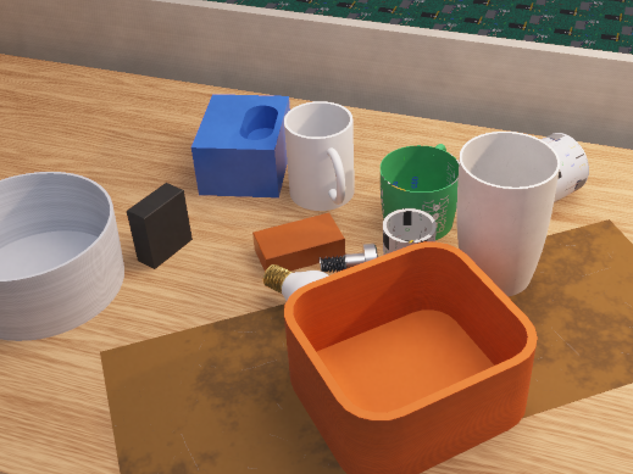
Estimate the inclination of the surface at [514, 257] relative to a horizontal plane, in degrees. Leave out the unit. 85
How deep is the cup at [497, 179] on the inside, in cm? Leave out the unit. 15
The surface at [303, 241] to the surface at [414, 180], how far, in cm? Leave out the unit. 17
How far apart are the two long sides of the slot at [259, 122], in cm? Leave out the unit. 4
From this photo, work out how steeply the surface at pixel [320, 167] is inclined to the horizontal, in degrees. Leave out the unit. 90
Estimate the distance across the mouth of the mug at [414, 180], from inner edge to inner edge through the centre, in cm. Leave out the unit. 9
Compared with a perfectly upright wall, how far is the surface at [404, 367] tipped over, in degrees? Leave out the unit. 90
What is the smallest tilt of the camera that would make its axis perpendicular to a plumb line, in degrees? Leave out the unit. 40
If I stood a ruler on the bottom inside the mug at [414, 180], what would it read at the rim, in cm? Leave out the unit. 7
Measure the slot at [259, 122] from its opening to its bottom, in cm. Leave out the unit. 3
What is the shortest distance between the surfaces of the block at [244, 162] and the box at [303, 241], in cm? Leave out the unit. 8
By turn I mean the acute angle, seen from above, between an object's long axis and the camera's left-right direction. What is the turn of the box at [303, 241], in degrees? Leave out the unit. 20
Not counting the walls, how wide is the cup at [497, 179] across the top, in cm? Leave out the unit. 9
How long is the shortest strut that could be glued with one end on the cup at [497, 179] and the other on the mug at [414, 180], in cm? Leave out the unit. 3
